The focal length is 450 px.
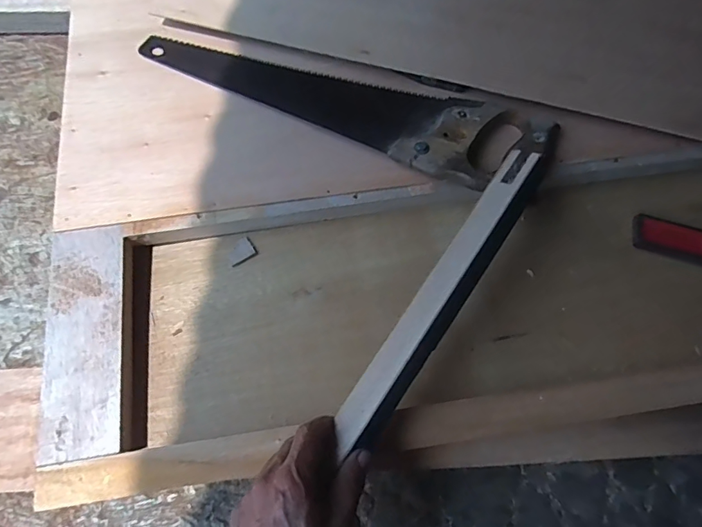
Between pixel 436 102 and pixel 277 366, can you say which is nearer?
pixel 277 366

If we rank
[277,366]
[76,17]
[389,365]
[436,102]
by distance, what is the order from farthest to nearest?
[76,17] → [436,102] → [277,366] → [389,365]

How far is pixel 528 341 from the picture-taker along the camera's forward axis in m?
0.490

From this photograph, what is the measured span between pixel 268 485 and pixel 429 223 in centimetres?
32.3

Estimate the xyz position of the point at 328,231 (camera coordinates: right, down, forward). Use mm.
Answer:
(-27, -38, 532)

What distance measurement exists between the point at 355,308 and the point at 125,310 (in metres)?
0.246

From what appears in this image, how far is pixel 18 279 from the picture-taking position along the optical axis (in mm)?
569

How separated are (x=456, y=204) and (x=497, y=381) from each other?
19.9cm

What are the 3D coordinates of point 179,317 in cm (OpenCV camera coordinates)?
(-19.0, 6.0, 50.2)

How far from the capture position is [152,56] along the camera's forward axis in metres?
0.582

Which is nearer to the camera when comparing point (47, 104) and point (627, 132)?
point (627, 132)

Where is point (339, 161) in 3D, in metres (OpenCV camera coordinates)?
(-0.014, -0.116, 0.519)

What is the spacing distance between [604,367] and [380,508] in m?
0.279

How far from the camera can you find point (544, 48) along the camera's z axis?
557 mm

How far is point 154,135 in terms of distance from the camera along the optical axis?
543 mm

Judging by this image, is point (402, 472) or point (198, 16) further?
point (198, 16)

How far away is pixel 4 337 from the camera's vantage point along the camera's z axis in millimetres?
546

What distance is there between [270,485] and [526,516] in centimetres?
29.7

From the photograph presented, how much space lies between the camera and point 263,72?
0.564 metres

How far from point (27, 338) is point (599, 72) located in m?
0.763

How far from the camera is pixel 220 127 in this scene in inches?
21.50

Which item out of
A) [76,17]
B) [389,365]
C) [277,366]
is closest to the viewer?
[389,365]

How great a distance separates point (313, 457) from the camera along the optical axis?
354mm
